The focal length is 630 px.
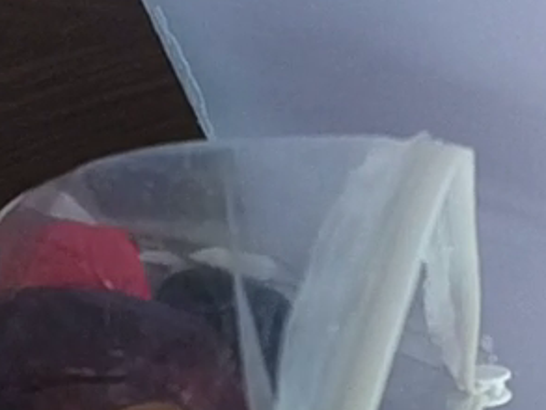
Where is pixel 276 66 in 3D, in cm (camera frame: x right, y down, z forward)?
(0.3, -12.4, 55.2)

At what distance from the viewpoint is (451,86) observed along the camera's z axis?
1.638 ft

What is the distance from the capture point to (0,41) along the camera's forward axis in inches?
14.44

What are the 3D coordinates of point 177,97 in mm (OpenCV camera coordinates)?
(-78, -89, 513)

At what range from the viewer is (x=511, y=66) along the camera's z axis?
477 millimetres

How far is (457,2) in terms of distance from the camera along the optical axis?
1.575 ft

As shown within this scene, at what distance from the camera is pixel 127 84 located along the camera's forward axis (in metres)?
0.462

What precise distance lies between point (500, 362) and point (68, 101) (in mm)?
431

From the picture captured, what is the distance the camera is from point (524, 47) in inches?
18.45

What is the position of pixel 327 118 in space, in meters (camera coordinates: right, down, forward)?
(0.047, -0.076, 0.545)

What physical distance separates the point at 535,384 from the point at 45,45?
1.649 feet

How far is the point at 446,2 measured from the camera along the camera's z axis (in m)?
0.484

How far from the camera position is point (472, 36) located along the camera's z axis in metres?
0.483

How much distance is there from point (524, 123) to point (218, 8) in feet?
0.939

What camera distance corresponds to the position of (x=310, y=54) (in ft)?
1.761
